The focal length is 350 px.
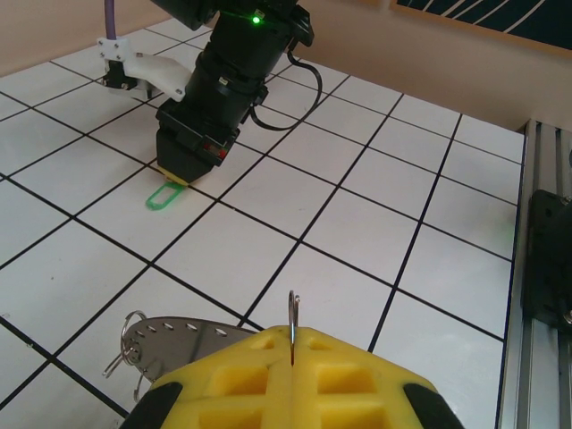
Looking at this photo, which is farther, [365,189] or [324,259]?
[365,189]

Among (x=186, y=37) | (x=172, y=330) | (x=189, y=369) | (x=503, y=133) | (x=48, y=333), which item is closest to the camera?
(x=189, y=369)

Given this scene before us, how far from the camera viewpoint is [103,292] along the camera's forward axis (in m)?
0.292

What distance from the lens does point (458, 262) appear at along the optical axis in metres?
0.355

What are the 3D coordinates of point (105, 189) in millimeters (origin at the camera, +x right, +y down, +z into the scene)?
(-190, -29, 373)

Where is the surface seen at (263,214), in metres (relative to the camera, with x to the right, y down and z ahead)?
(-0.022, -0.003, 0.373)

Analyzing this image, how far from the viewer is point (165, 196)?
1.230ft

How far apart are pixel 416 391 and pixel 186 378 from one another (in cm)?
4.2

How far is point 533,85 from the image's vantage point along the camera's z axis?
0.561 meters

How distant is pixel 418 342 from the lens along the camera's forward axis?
0.955 feet

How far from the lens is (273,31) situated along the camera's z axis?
0.847 ft

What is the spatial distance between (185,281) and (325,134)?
288mm

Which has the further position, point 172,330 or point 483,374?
point 483,374

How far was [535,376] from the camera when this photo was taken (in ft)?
0.923

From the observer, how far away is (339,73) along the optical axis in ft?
2.067

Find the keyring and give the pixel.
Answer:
[183, 335]

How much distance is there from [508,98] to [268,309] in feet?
1.829

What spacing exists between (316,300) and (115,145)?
30.5 centimetres
